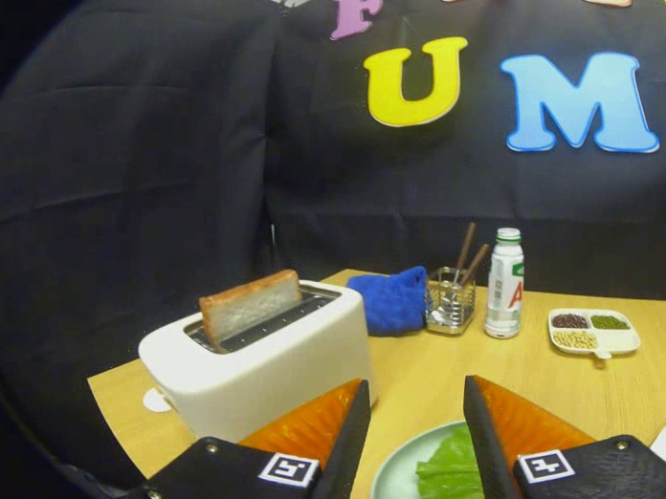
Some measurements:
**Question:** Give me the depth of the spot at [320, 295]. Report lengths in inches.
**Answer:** Its depth is about 12.8 inches.

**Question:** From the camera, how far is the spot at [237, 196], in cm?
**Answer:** 104.5 centimeters from the camera.

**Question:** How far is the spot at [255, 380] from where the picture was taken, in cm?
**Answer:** Roughly 20.3 centimeters.

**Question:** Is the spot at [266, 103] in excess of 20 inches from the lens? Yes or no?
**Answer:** Yes

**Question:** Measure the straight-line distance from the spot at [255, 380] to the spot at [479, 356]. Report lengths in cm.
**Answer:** 36.3 centimeters

